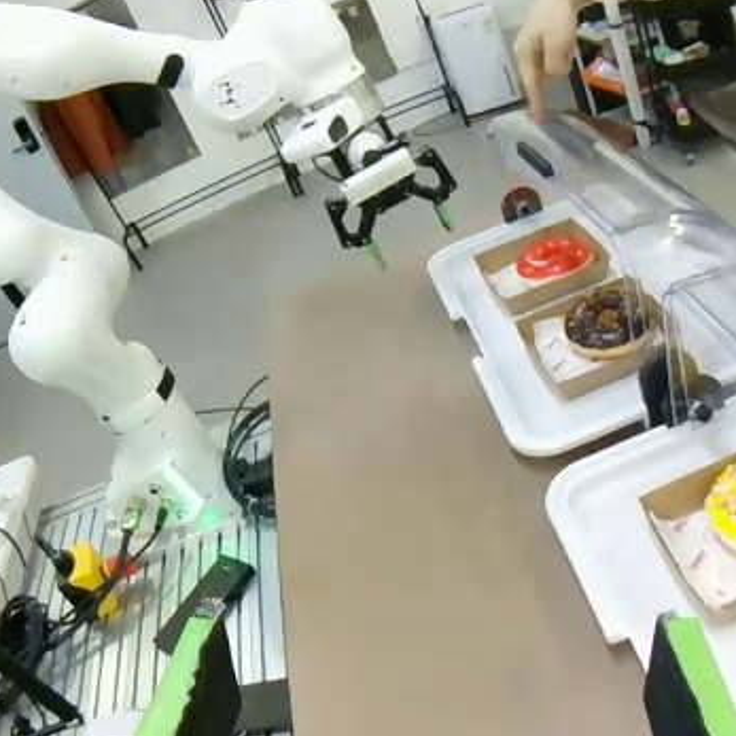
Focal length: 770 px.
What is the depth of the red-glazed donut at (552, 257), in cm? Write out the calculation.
True size ≈ 9.1 cm
Edges: (518, 266), (590, 248)
Size in the image = √((590 - 518)² + (266 - 248)²) = 74 px
Distance = focal length · true size / size in the image = 770 · 9.1 / 74 = 94.7 cm
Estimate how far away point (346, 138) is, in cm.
75.7
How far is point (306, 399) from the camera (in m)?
0.938
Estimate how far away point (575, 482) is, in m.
0.643
